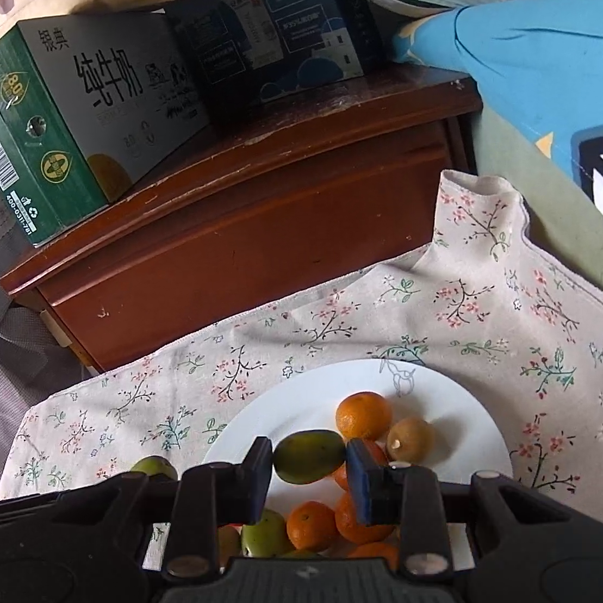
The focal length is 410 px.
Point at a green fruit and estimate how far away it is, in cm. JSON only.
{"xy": [307, 456], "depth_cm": 13.8}
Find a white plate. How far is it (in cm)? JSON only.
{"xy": [470, 443], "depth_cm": 22.0}
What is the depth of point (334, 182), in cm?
31.3
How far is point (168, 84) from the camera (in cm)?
40.5
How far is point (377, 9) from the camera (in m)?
0.360
